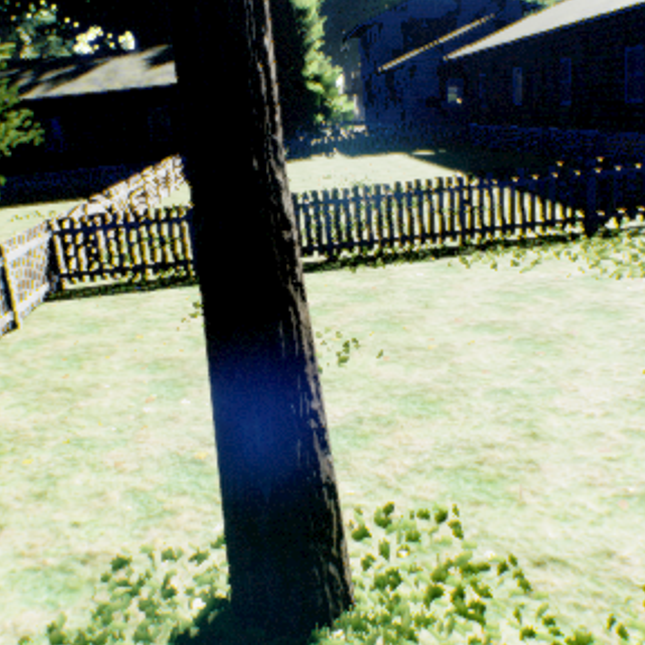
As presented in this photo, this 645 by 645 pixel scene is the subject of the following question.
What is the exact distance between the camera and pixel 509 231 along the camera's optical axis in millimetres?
13526

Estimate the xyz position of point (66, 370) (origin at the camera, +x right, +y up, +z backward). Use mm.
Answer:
(-3115, -560, -8674)

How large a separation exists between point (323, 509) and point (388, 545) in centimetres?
97

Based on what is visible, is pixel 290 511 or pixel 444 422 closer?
pixel 290 511

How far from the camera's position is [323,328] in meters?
9.33

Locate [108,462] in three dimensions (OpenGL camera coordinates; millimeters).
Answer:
(-1851, -1188, -6231)

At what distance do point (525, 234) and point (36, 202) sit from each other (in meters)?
23.7

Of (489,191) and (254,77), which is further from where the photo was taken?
(489,191)

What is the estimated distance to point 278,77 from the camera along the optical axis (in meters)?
42.1

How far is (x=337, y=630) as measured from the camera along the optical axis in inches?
158

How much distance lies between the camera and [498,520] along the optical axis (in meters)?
4.88

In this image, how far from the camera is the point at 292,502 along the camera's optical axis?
3790 mm

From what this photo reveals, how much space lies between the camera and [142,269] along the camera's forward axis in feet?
43.1

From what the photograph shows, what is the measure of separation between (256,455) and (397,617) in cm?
128

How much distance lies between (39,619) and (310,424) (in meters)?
2.12

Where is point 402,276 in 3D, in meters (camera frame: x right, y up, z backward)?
(1.27, 0.77, -11.57)

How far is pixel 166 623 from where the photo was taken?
13.7 feet

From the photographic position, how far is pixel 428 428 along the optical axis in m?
6.27

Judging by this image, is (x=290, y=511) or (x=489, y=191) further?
(x=489, y=191)

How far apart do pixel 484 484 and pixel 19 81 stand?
3464 centimetres

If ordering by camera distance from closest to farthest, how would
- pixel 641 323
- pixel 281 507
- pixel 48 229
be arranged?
pixel 281 507 → pixel 641 323 → pixel 48 229

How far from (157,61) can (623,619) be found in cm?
3530

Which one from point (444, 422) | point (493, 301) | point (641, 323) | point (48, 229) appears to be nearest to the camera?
point (444, 422)
